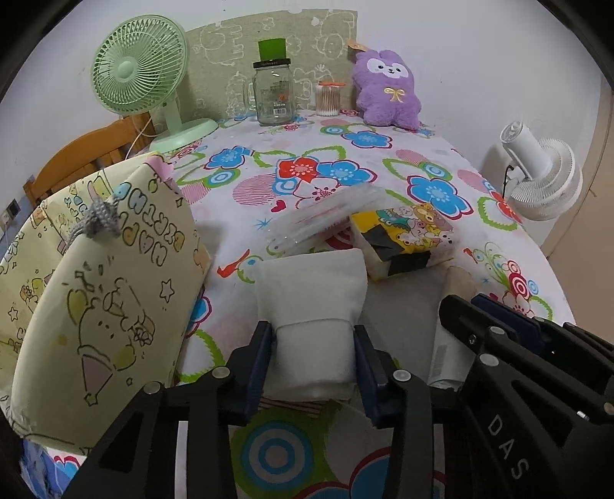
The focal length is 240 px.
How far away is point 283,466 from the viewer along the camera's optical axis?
89mm

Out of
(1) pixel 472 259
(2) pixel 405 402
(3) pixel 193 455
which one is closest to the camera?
(3) pixel 193 455

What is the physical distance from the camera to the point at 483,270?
0.530 feet

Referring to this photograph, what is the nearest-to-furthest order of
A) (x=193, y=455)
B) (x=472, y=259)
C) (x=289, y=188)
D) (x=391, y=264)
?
(x=193, y=455) → (x=391, y=264) → (x=472, y=259) → (x=289, y=188)

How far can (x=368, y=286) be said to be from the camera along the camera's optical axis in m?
0.158

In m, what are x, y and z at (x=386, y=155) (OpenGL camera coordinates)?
(0.109, 0.160, -0.294)

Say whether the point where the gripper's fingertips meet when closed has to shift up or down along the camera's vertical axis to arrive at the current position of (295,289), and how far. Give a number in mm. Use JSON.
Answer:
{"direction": "up", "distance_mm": 24}

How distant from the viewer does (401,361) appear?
12.3 cm

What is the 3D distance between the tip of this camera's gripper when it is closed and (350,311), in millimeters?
30

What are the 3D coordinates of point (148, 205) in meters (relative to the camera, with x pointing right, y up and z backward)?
(-0.081, 0.032, -0.095)

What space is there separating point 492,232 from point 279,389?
0.806 ft

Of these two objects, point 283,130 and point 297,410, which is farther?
point 283,130

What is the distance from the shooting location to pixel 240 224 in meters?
0.206

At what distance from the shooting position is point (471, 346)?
0.269ft

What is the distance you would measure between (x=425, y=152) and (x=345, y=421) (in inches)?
14.76

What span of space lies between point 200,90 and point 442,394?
2.297 ft

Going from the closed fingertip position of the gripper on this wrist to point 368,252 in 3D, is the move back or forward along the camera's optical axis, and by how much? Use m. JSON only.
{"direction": "forward", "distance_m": 0.023}

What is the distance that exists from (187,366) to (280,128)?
0.423 meters

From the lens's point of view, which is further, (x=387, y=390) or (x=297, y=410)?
(x=297, y=410)

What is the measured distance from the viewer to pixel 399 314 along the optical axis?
5.64 inches

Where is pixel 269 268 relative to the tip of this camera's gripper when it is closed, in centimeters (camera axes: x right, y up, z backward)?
(-2.2, 3.5, -0.4)

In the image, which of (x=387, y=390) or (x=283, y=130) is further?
(x=283, y=130)

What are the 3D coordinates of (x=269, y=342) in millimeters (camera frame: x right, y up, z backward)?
(-18, -33, -102)

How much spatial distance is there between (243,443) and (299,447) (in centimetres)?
3.0

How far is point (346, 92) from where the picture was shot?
45.9 cm

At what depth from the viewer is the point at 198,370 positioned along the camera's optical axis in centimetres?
12.3

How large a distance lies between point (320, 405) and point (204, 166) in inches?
13.15
